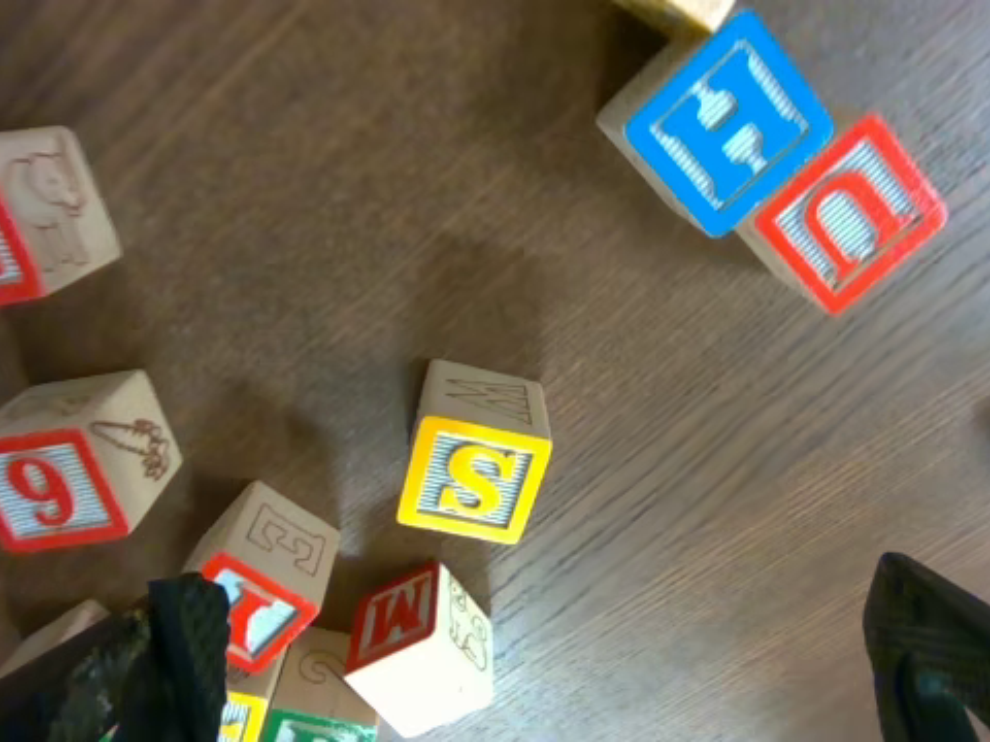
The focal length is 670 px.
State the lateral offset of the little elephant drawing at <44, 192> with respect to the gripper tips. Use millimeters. 98 mm to the left
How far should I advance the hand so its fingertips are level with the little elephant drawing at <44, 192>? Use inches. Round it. 3 in
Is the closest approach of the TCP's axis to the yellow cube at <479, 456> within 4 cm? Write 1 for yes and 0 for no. 1
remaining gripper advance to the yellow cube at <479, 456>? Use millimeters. 58 mm
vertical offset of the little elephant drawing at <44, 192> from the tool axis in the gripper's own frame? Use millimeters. 45 mm up
